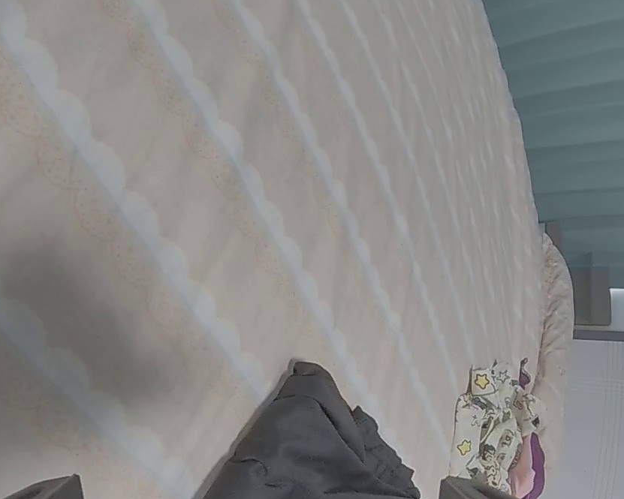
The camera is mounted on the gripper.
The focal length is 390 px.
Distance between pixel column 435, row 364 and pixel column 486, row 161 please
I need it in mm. approx 443 millimeters
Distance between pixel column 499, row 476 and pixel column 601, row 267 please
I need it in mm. approx 1565 millimeters
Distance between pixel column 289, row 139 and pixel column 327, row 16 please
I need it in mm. approx 147 millimeters
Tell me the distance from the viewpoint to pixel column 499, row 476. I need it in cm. Pixel column 499, row 476 sits about 51.5 centimeters away.
